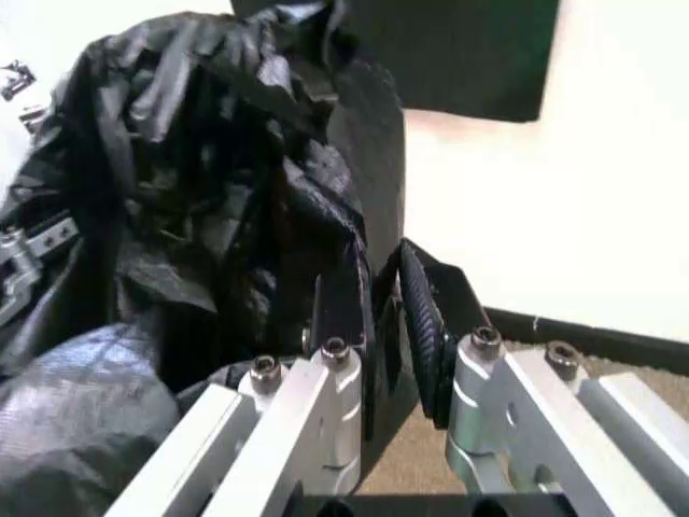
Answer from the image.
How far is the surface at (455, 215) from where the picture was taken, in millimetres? 503mm
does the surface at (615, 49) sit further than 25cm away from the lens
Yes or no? yes
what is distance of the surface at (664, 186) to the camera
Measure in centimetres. 37.7cm
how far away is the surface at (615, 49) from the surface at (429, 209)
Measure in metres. 0.248m
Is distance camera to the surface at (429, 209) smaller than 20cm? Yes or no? no
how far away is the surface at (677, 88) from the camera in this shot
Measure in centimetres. 32.3cm
